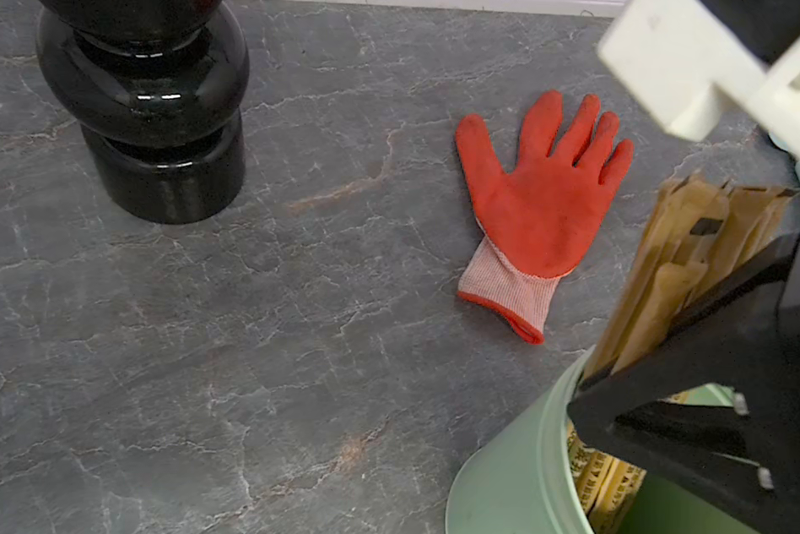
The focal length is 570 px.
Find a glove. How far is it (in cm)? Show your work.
Pixel: (537, 208)
Edges: (463, 170), (595, 235)
Size in the image = √((595 - 463)² + (235 - 170)²) = 147 px
True size ≈ 11.0 cm
Distance from the camera = focal length · true size / size in the image = 570 · 11.0 / 147 = 42.7 cm
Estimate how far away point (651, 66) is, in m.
0.12
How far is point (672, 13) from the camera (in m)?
0.12
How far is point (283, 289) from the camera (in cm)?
37.1
